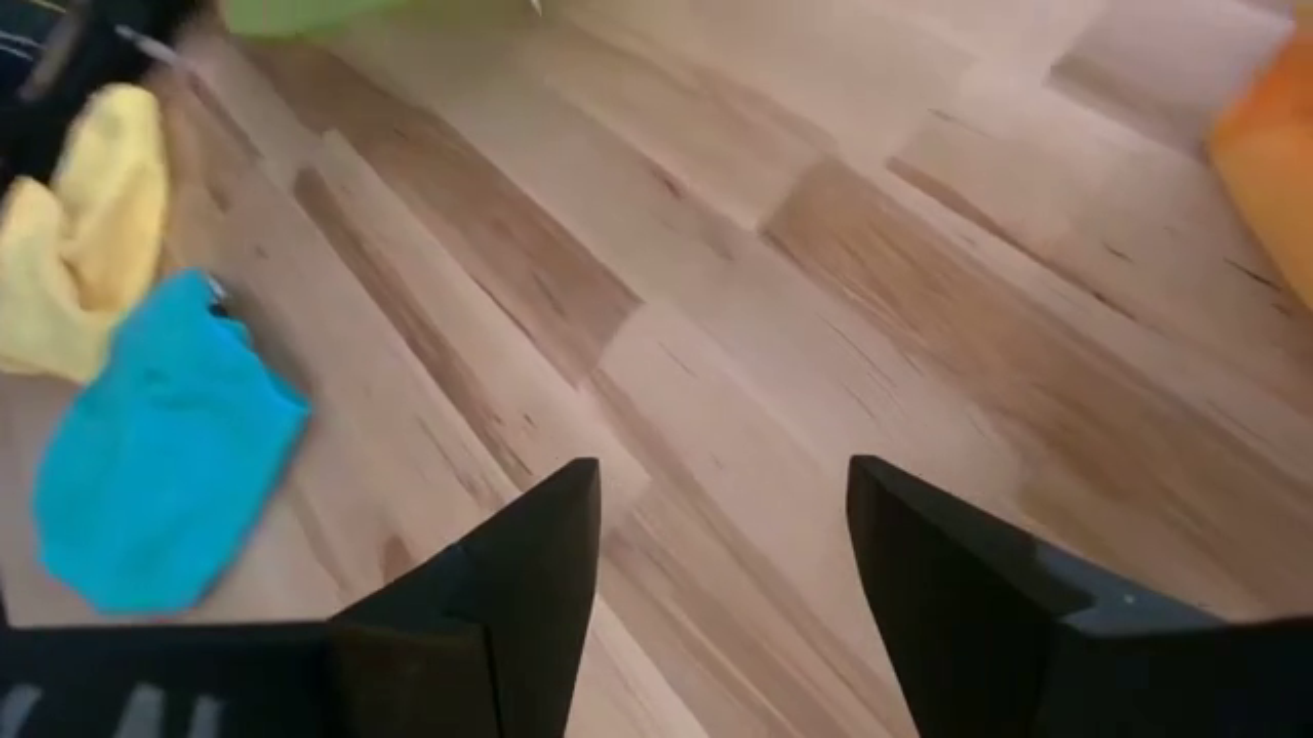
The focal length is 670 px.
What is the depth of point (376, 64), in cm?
36.0
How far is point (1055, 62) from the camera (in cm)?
20.9
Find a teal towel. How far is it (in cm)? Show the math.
Position in the image: (185, 423)
Edges: (84, 596), (245, 329)
Size in the image = √((245 − 84)² + (596 − 329)²) = 312 px
Physical size ≈ 13.8 cm
Distance from the camera = focal length × physical size / size in the image = 670 × 13.8 / 312 = 29.6 cm
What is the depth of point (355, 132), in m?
0.354
